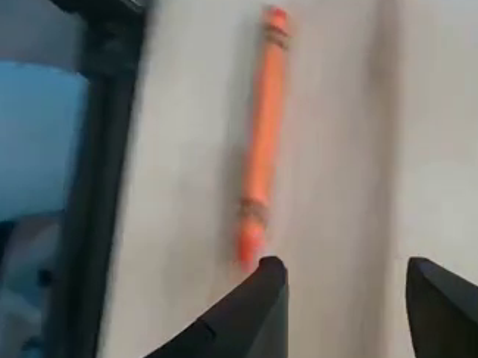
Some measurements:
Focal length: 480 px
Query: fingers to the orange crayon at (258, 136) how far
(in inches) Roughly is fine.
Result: 3in.
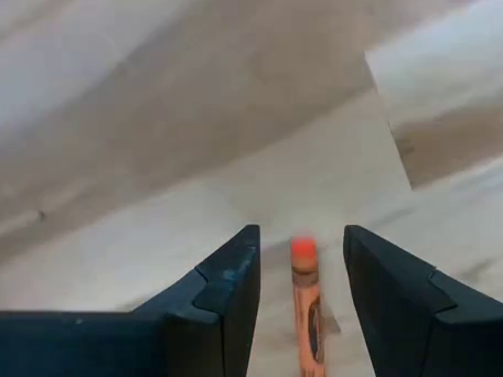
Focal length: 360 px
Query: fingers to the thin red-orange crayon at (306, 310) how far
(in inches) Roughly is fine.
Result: 1in.
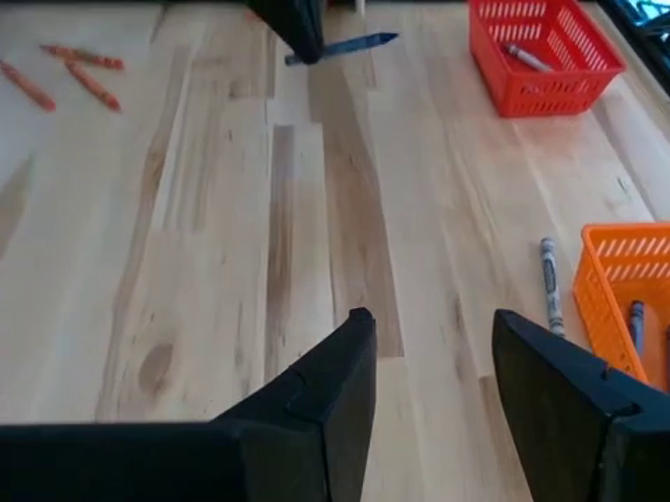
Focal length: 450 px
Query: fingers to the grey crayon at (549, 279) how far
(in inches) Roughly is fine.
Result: 9in.
